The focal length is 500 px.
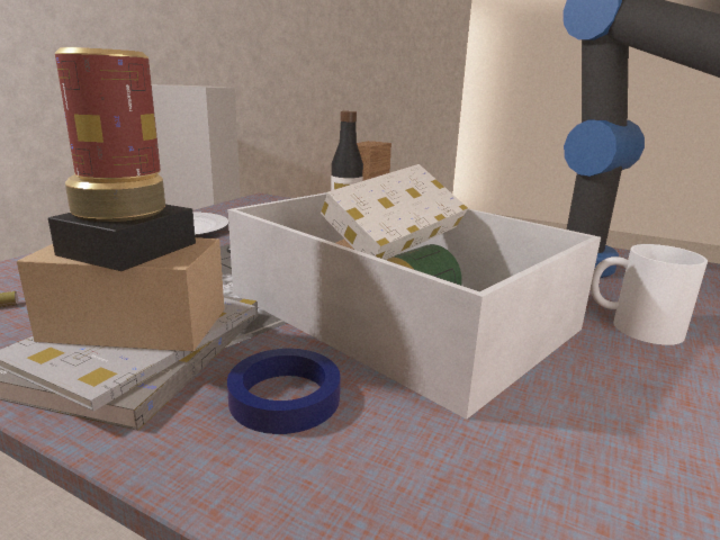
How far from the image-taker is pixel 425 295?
0.449 metres

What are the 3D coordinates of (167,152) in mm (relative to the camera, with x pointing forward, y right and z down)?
(2249, -873, -533)

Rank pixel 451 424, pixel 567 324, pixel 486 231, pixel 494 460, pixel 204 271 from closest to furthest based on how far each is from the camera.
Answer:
pixel 494 460 → pixel 451 424 → pixel 204 271 → pixel 567 324 → pixel 486 231

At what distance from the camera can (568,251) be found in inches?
20.81

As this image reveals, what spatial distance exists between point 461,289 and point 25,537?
158.9 centimetres

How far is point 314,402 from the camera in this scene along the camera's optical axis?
42.6 centimetres

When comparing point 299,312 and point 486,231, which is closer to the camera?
point 299,312

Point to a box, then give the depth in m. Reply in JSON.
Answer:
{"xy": [125, 299], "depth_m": 0.466}

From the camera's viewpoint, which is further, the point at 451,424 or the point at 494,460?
the point at 451,424

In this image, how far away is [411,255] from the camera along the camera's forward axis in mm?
606

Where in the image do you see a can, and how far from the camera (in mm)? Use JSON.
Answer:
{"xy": [109, 114], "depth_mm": 421}

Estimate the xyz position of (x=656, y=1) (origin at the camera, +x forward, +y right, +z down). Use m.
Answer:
(0.655, 0.387, -0.350)

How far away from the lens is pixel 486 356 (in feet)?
1.455

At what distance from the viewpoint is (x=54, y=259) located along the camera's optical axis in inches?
18.30

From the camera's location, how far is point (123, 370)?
447mm

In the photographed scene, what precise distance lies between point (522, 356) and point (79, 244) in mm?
438

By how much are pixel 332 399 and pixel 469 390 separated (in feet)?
0.397

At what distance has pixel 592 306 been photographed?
0.694 meters

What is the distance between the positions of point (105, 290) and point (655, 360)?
0.582m
